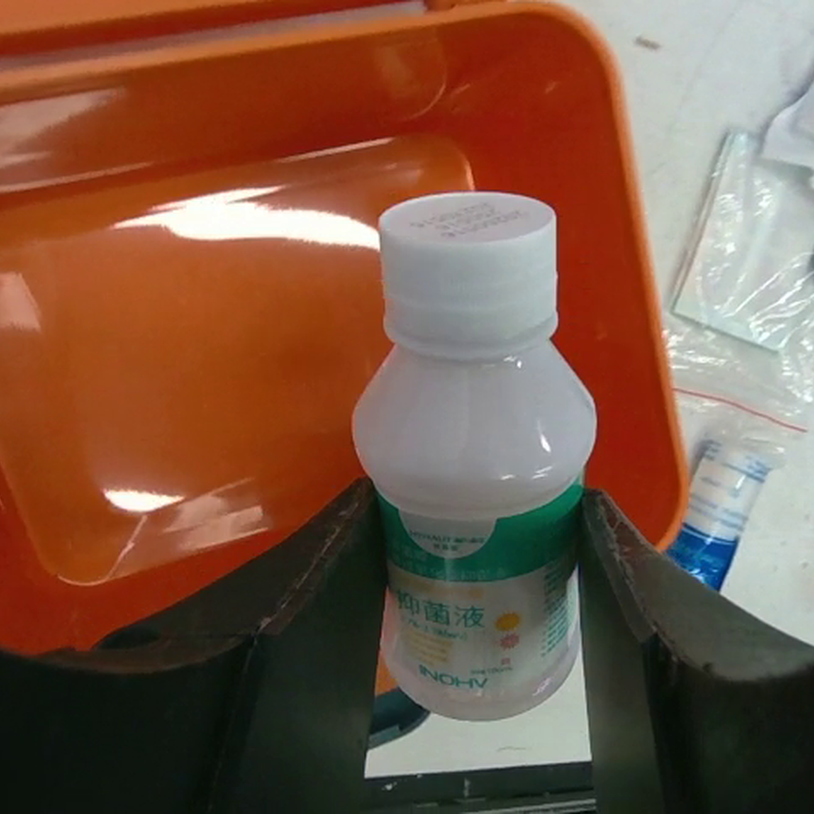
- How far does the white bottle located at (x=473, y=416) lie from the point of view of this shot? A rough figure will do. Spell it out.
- twelve centimetres
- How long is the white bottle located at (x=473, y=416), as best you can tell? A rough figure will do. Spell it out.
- ten centimetres
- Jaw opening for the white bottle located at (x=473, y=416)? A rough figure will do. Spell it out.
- four centimetres
